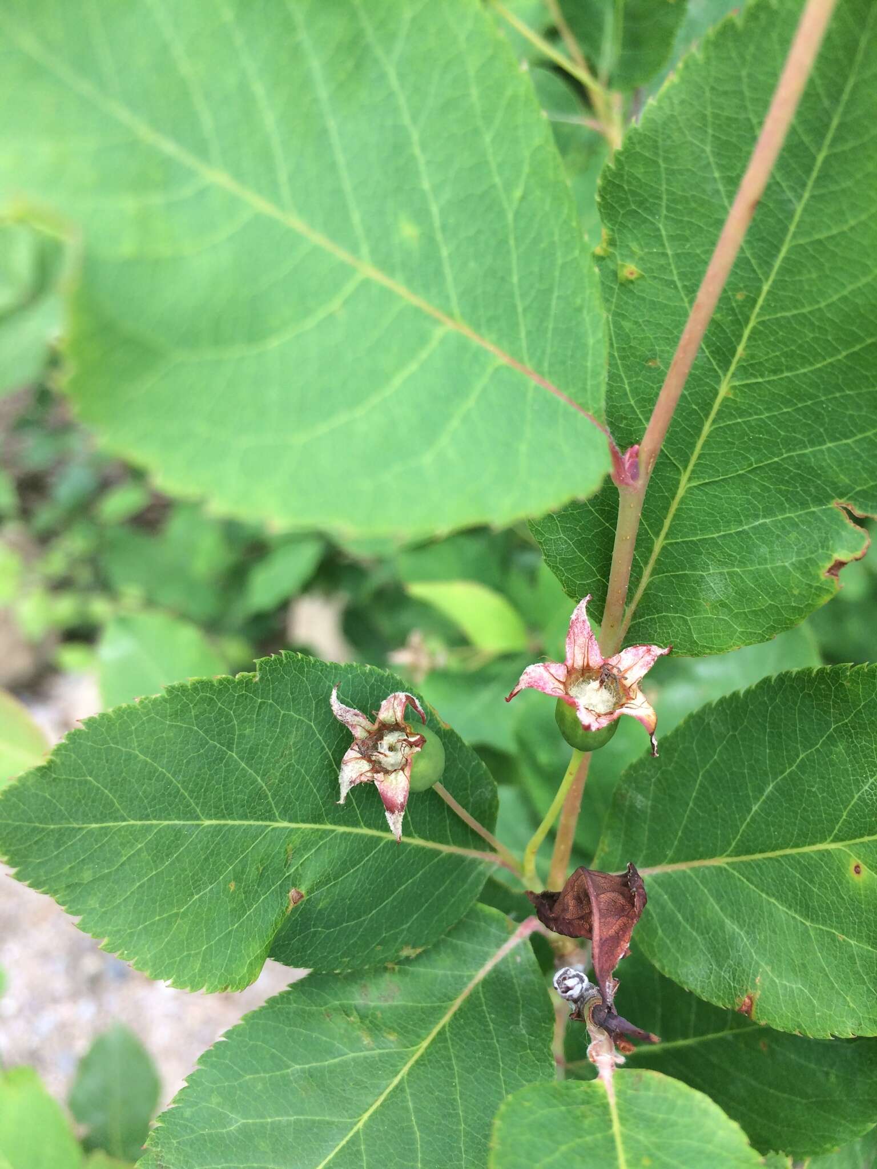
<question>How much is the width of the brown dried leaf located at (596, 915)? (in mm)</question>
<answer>11 millimeters</answer>
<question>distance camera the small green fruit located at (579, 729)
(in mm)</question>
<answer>135 millimeters</answer>
